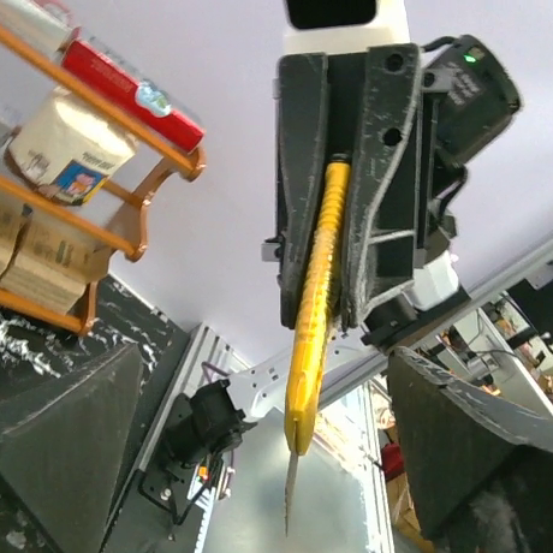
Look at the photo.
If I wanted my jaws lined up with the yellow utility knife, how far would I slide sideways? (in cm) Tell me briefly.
Probably 1.6 centimeters to the right.
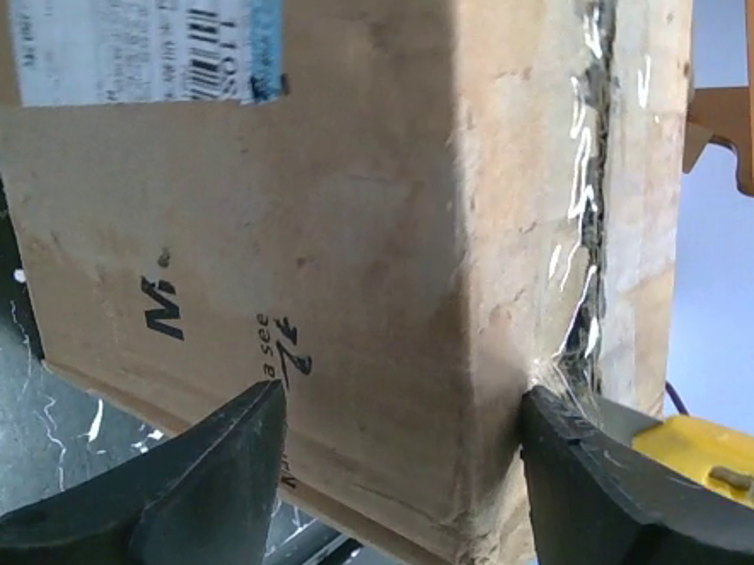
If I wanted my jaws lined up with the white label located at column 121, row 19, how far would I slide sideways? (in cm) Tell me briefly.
Probably 6.7 centimeters to the left.
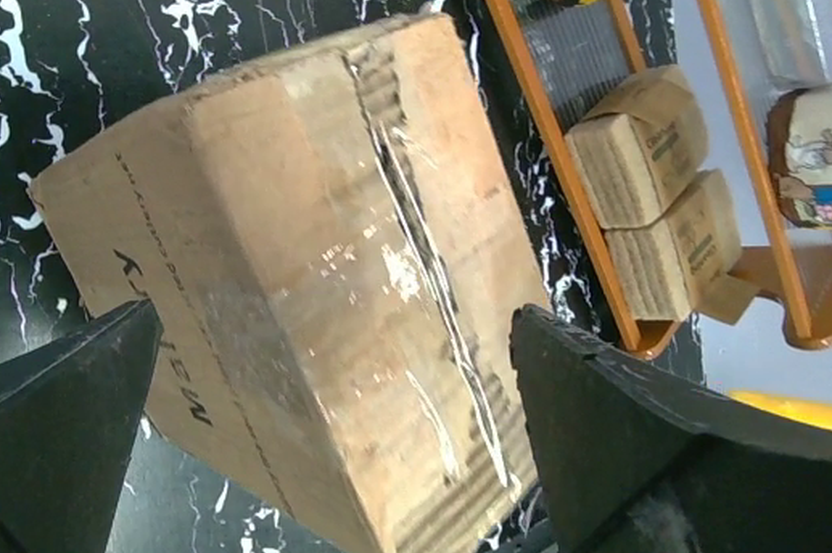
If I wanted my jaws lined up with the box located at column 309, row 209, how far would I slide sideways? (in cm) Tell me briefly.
Probably 0.6 centimeters to the left.
